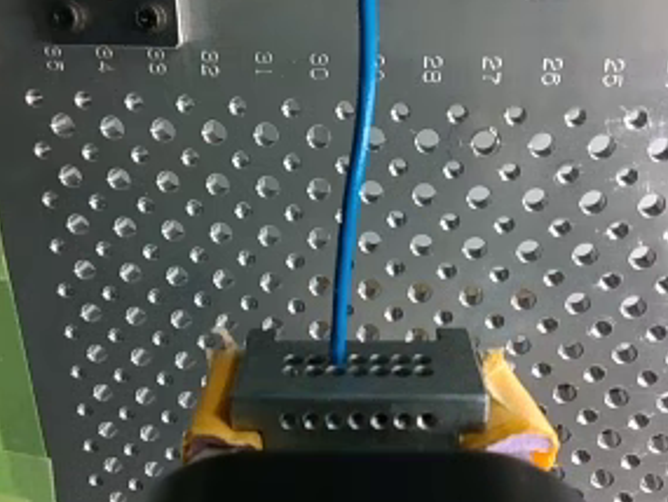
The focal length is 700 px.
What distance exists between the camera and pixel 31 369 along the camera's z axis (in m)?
0.322

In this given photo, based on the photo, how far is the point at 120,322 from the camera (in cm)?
30.5

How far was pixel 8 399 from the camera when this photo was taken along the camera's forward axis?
331mm

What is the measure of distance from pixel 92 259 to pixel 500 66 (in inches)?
7.03

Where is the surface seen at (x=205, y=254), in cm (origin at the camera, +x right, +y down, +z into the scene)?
(-5.3, 0.1, 28.9)

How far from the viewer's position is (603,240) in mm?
259

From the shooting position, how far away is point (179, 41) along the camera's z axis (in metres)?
0.252

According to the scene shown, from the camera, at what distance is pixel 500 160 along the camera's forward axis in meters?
0.254

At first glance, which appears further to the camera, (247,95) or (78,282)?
(78,282)

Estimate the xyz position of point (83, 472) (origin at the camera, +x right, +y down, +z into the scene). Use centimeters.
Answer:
(-12.1, 10.7, 34.0)

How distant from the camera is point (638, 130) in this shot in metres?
0.243

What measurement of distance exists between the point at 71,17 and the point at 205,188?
0.246 feet

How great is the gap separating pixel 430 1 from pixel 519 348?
13.7 cm

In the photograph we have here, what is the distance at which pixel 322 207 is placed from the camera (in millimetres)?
271

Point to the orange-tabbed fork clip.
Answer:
(359,378)

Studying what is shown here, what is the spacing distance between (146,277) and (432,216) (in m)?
0.121

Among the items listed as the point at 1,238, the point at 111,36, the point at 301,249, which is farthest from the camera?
the point at 1,238

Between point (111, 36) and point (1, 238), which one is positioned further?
point (1, 238)
